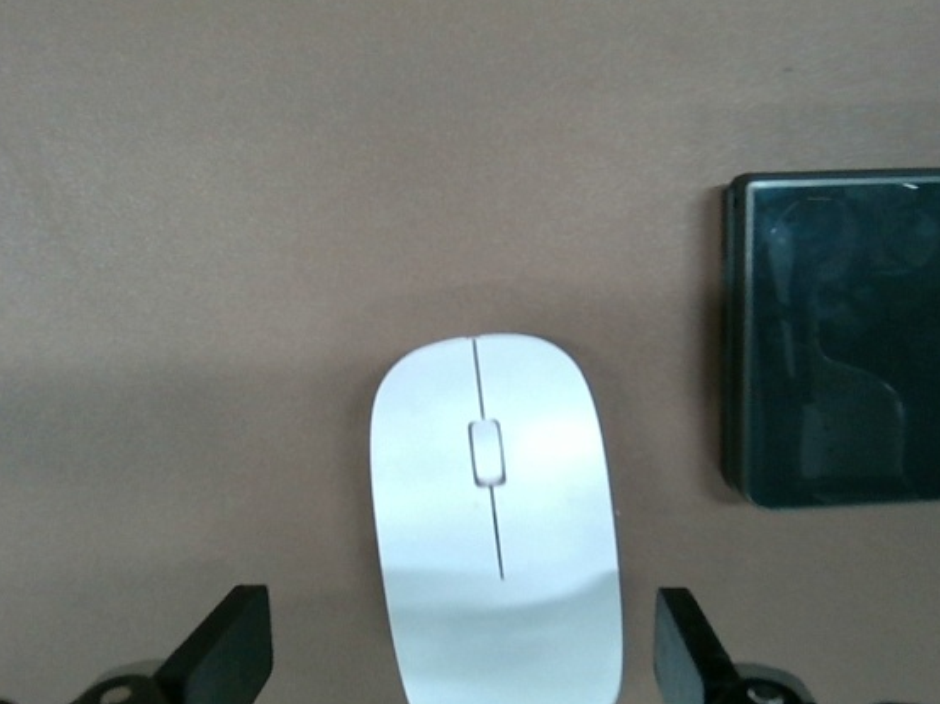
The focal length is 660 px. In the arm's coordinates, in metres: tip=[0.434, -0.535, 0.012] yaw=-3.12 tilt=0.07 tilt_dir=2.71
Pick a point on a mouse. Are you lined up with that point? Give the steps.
Mouse: at (487, 450)
Where the gripper would land: (464, 639)
Error right in the image ≈ 0.007 m
Error up in the image ≈ 0.049 m
Image right, in the arm's axes = (cos(yaw), sin(yaw)) = (cos(-3.12), sin(-3.12)) = (-1.000, -0.022)
Image up, in the arm's axes = (-sin(yaw), cos(yaw)) = (0.022, -1.000)
Move = error right * image right + error up * image up = 0.007 * (-1.000, -0.022) + 0.049 * (0.022, -1.000) = (-0.006, -0.049) m
Target = tip + move = (0.434, -0.535) + (-0.006, -0.049) = (0.428, -0.584) m
Distance to move = sqrt((-0.006)^2 + (-0.049)^2) = 0.049 m
Lined up (within 0.02 m)? 0.049 >= 0.02, so no
